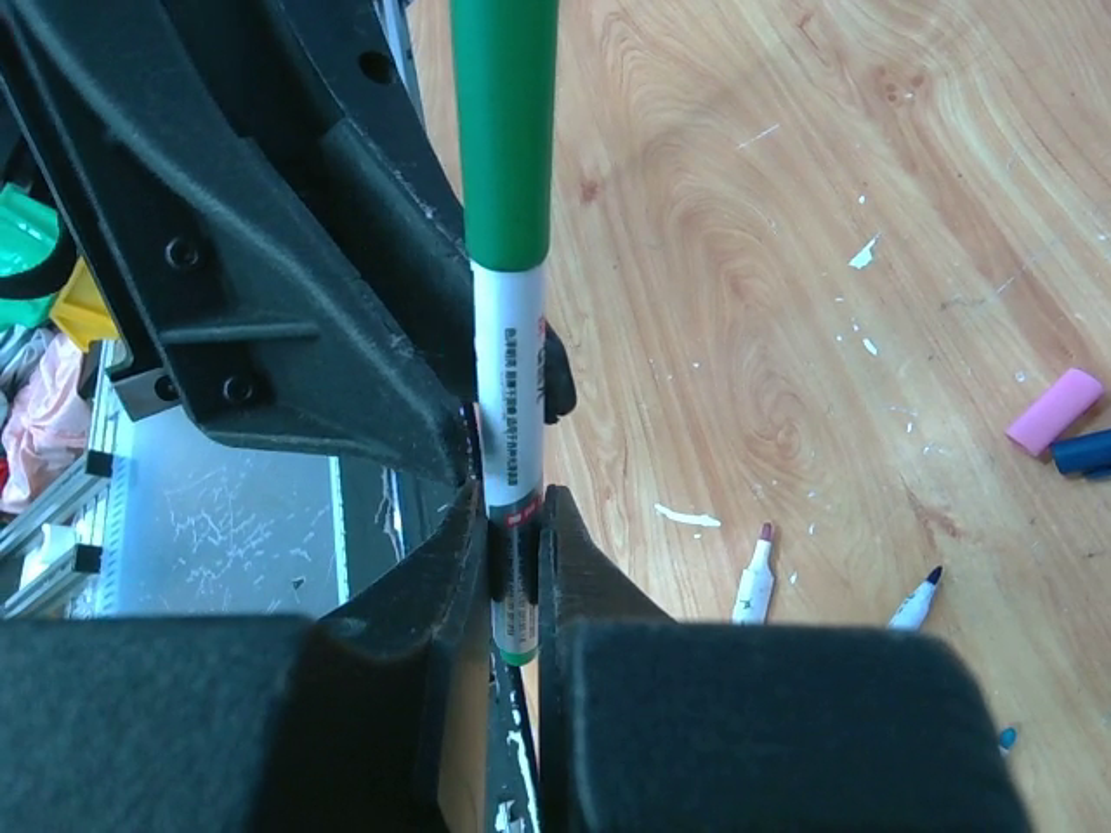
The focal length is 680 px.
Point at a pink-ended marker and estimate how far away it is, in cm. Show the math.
Pixel: (1078, 389)
Opposite edges: (1019, 444), (1091, 377)
Size in the image = √((1091 - 1019)² + (444 - 377)²) = 98 px
Actual size ≈ 3.1 cm
Depth = focal length · actual size / size in the image = 680 · 3.1 / 98 = 21.5 cm
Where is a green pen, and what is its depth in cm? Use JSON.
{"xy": [504, 39], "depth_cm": 6.8}
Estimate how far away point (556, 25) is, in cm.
7.0
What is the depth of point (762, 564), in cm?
27.3
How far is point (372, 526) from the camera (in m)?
0.437
